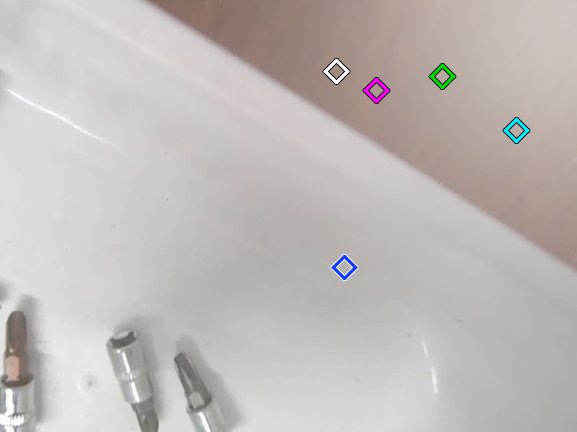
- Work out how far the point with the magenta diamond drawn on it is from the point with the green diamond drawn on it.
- Approx. 2.1 cm.
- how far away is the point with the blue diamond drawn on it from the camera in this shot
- Approx. 14.1 cm.
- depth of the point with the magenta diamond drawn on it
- Approx. 14.2 cm.
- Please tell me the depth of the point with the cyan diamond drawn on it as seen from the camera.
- Approx. 16.1 cm.
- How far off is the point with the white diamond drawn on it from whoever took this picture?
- Approx. 13.7 cm.
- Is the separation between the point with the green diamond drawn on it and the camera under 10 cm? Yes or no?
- No.
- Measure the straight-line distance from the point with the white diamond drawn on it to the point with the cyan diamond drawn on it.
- Approx. 6.2 cm.
